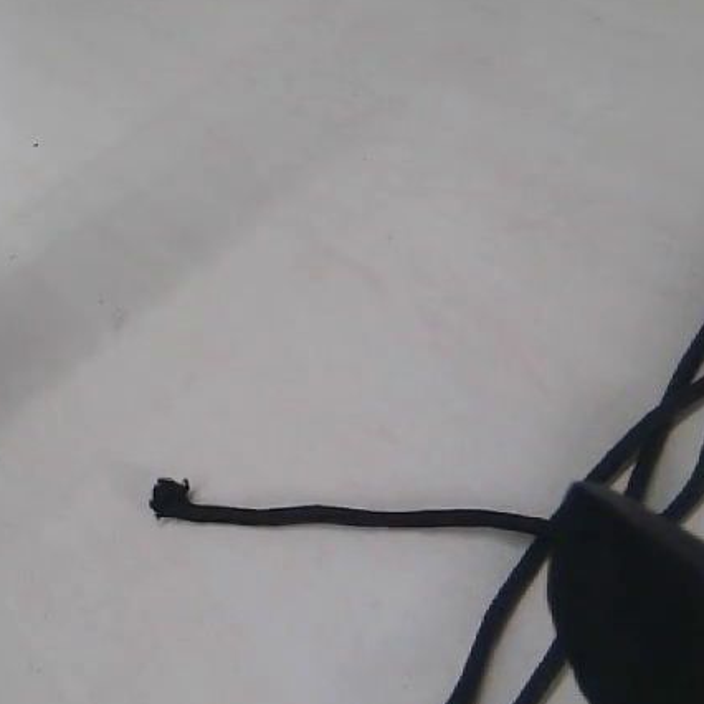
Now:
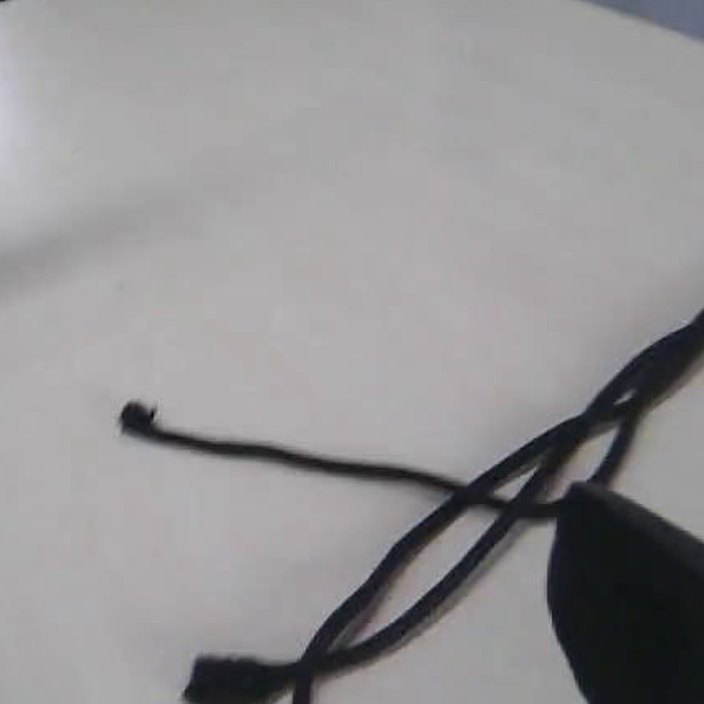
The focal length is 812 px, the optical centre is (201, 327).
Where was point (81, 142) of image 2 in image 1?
[37, 142]
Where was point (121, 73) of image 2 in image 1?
[63, 41]
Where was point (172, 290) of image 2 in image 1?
[175, 319]
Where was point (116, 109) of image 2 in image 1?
[67, 91]
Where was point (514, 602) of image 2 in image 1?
hidden
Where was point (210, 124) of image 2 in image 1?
[175, 90]
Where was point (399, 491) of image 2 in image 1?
[478, 542]
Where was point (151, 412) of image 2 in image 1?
[183, 485]
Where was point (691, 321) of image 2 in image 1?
out of view
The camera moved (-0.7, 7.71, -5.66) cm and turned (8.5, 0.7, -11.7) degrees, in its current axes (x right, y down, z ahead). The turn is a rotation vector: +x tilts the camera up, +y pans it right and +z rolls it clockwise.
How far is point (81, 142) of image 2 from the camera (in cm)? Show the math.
Same point in image 1: (37, 142)
Lens distortion: small
With the camera's turn undone = (37, 142) rotated by (-8.5, -0.7, 11.7) degrees = (59, 235)
Parallax in y = 235 − 142 = 93 px
Pixels from centre = 235 − 327 = -92 px
Depth = (focal length × move down − pixels from centre × move ahead) ÷ parallax = (812 × 7.71 − (-92) × (-5.66)) ÷ 93 = (6260.52 − 520.72) ÷ 93 = 5739.8 ÷ 93 = 61.7 cm
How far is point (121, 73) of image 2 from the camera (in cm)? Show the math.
Same point in image 1: (63, 41)
Lens distortion: small
With the camera's turn undone = (63, 41) rotated by (-8.5, -0.7, 11.7) degrees = (105, 148)
Parallax in y = 148 − 73 = 75 px
Pixels from centre = 148 − 327 = -179 px
Depth = (focal length × move down − pixels from centre × move ahead) ÷ parallax = (812 × 7.71 − (-179) × (-5.66)) ÷ 75 = (6260.52 − 1013.14) ÷ 75 = 5247.38 ÷ 75 = 70.0 cm
